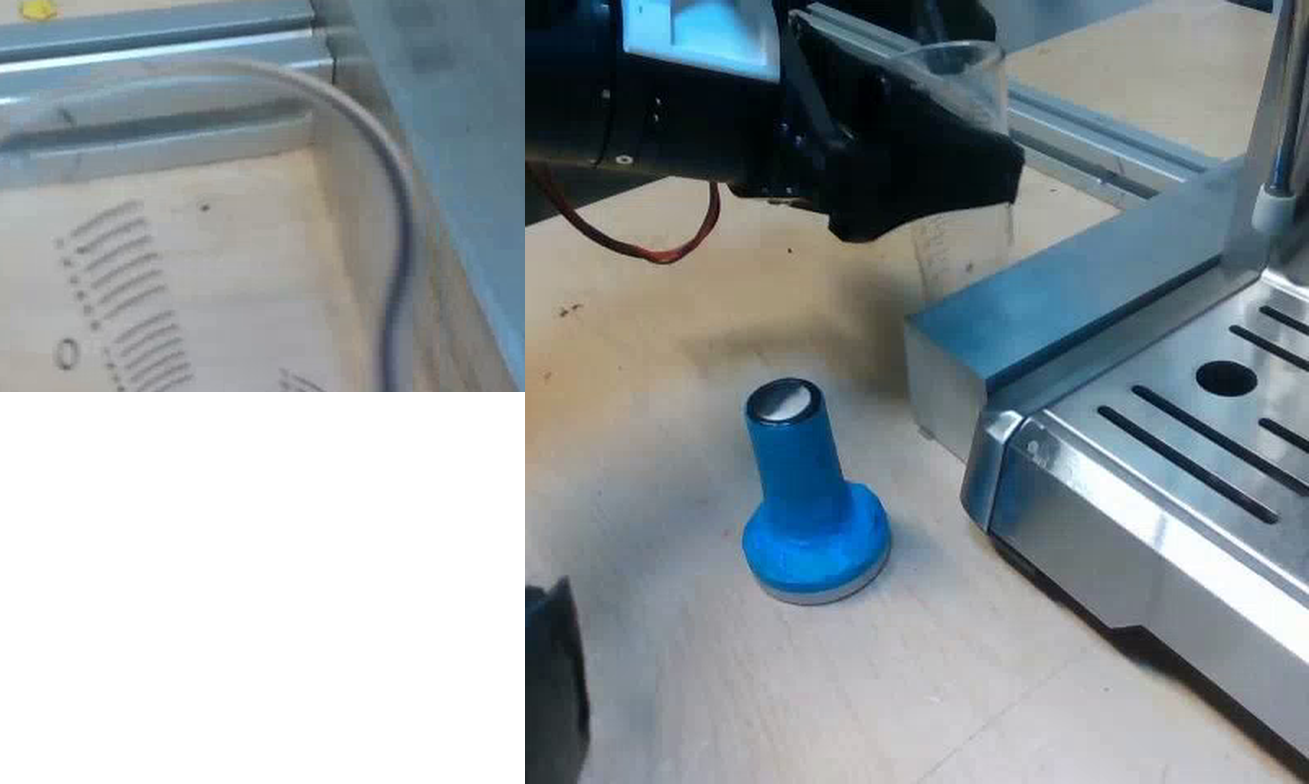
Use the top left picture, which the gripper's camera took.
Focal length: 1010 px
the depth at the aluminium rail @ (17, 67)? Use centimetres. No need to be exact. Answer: 25
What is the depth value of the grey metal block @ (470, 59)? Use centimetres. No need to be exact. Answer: 22
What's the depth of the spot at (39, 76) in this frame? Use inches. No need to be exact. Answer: 10
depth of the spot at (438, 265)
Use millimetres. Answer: 192
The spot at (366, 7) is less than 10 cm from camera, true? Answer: no
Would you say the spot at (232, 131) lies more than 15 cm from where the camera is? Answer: yes
